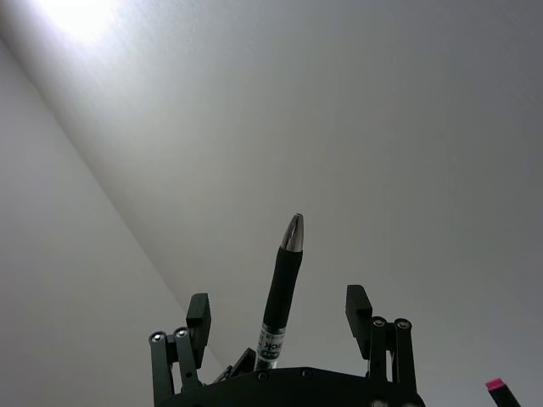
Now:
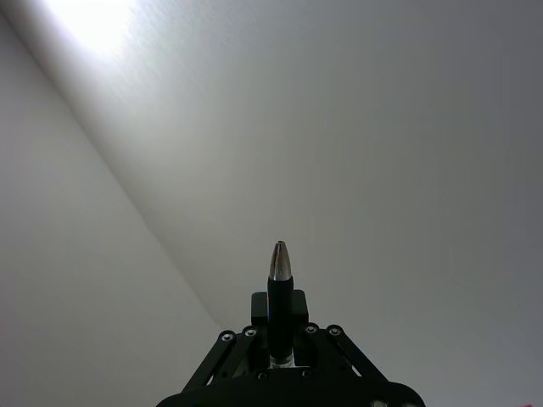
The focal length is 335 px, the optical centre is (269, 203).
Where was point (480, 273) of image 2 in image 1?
[454, 264]
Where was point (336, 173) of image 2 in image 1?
[320, 164]
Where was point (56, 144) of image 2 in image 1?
[23, 127]
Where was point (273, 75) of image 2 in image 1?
[262, 63]
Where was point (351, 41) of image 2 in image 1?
[343, 34]
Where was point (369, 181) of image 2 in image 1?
[353, 172]
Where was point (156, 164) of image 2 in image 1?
[133, 151]
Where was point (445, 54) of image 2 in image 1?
[432, 51]
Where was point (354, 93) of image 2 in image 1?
[343, 85]
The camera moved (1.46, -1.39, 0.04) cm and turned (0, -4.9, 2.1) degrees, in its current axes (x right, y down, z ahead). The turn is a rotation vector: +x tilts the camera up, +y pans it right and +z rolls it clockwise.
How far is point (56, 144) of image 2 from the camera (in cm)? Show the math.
Match in image 1: (23, 127)
Lens distortion: small
Corrected for the turn = (23, 127) rotated by (0, 4.9, -2.1) degrees = (62, 139)
Disparity in x = 62 - 56 = 6 px, too small to triangulate
Estimated depth ~ 92.1 cm
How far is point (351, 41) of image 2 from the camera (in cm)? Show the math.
Match in image 1: (343, 34)
Lens distortion: small
Corrected for the turn = (343, 34) rotated by (0, 4.9, -2.1) degrees = (367, 27)
Disparity in x = 367 - 351 = 16 px
Pixels from centre = 367 - 269 = 98 px
Depth = (focal length * move right - pixels from centre * move ahead) / disparity = (335 * 1.46 - 98 * 0.04) / 16 = (489.1 - 3.92) / 16 = 485.18 / 16 = 30.3 cm
